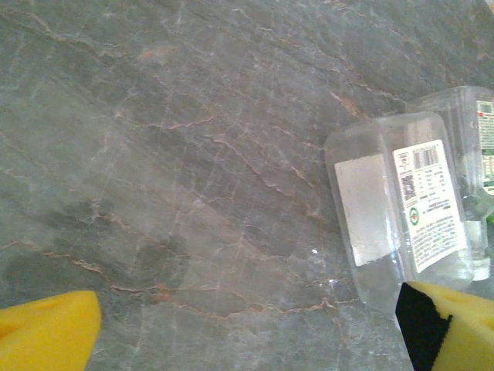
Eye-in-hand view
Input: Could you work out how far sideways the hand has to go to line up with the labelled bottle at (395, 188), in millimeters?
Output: 98 mm right to line up with the labelled bottle at (395, 188).
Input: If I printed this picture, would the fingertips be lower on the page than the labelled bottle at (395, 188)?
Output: Yes.
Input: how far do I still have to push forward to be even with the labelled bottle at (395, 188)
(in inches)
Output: The labelled bottle at (395, 188): 4.4 in.
